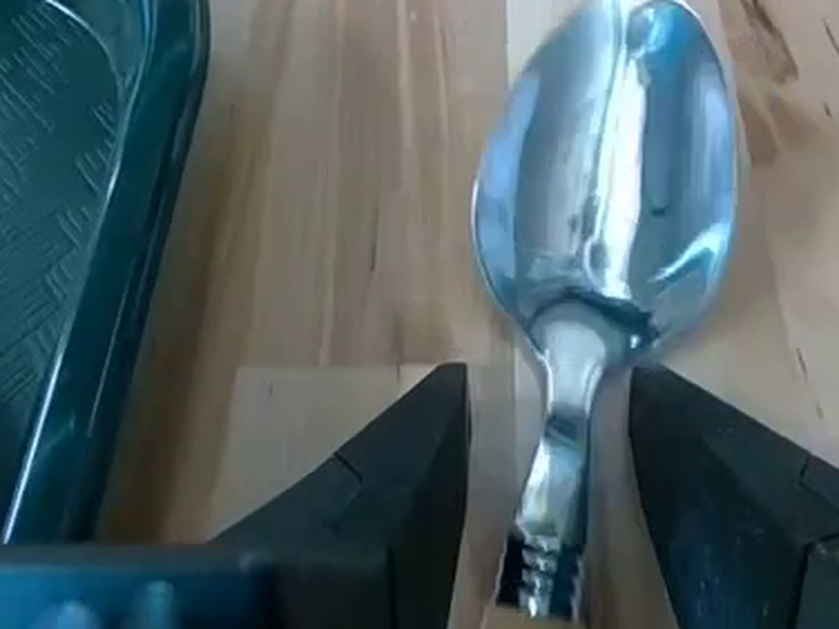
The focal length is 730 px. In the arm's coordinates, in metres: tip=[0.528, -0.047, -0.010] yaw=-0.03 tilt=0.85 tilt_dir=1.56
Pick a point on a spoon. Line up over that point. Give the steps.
Spoon: pixel (603, 226)
Going straight down, the gripper lands at: (558, 400)
Gap right in the picture ≈ 0.006 m
Gap up in the picture ≈ 0.018 m
Picture right, in the arm's axes = (cos(yaw), sin(yaw)) = (cos(-0.03), sin(-0.03)) = (1.000, -0.030)
Picture up, in the arm's axes = (-sin(yaw), cos(yaw)) = (0.030, 1.000)
Move = gap right × picture right + gap up × picture up = 0.006 × (1.000, -0.030) + 0.018 × (0.030, 1.000) = (0.007, 0.018) m
New position = tip + move = (0.528, -0.047) + (0.007, 0.018) = (0.535, -0.029) m
Distance to move = √(0.007² + 0.018²) = 0.019 m
Lined up before the move (within 0.02 m)? 0.019 < 0.02, so yes
